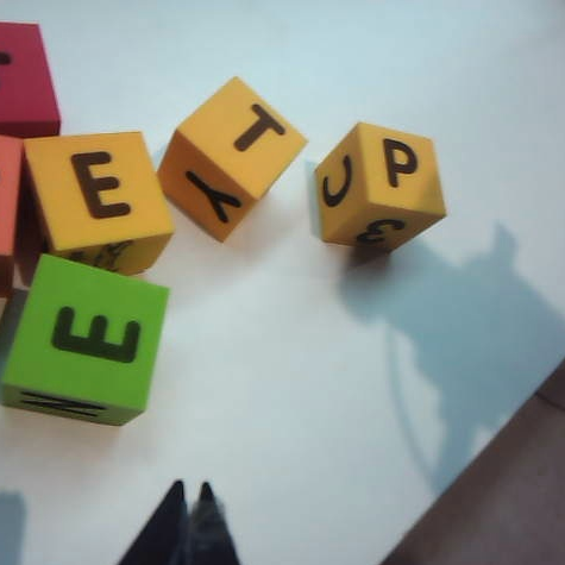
Prompt: To set a sponge in the opposite half of the image from the green D-and-E cube at column 86, row 341, should the robot put it in the right or left half?
Response: Right

Prompt: If the gripper's shell got scuffed by the green D-and-E cube at column 86, row 341, which side, left or right in the camera's view, would the scuff least likely be on?
Response: Right

